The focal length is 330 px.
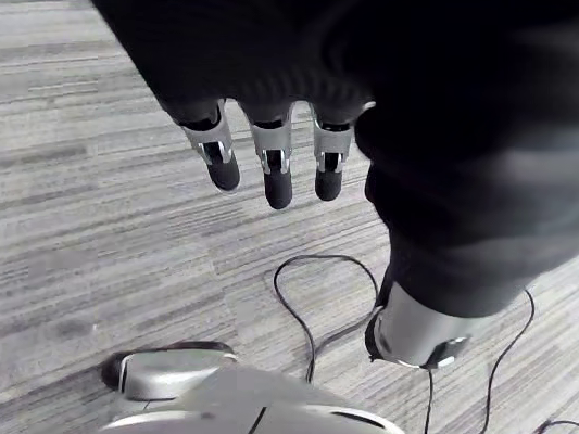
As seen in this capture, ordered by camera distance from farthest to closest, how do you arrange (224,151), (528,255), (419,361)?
(224,151) → (419,361) → (528,255)

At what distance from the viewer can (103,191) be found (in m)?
0.55

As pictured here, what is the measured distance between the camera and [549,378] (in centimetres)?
65.2

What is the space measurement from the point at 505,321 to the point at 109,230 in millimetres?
802

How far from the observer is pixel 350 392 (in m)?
0.56

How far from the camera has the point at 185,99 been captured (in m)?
0.09

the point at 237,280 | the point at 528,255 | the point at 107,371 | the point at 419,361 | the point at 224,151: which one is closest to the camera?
the point at 528,255

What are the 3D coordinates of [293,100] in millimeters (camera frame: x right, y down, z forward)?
(1, -30, 87)

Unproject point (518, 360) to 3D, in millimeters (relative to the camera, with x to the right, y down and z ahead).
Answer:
(497, 312, 649)

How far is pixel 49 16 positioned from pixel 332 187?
26.62 inches

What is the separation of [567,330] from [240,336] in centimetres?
77.2

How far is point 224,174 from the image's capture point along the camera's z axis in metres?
0.18

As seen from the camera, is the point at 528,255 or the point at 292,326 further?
the point at 292,326

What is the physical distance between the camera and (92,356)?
18.97 inches

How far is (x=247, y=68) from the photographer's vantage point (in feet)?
0.24

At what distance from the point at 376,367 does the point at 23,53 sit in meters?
0.80

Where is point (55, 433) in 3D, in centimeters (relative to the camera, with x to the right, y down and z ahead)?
(-30.9, 28.8, 43.5)

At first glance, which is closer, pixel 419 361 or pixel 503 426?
pixel 419 361

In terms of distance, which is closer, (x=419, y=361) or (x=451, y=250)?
(x=451, y=250)

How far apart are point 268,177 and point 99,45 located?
603mm

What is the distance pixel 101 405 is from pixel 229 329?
19.9 cm

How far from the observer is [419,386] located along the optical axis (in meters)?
0.58

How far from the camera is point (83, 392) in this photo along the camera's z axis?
1.510ft
